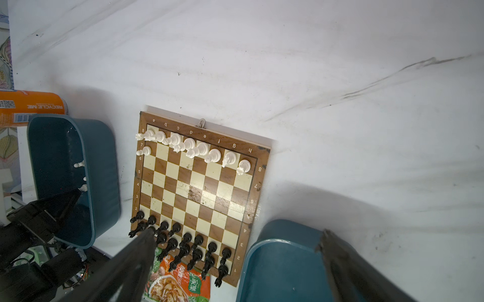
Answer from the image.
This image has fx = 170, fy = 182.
the board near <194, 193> L-R distance from jaws: 71mm to the left
sideways offset of the black pawn near <140, 215> from fingertips: 186mm to the left
the white pawn near <214, 156> side-to-side offset from the jaws: 31mm to the left
lateral and vertical gripper move to the snack bag near <179, 285>: 114mm to the left, then 309mm down
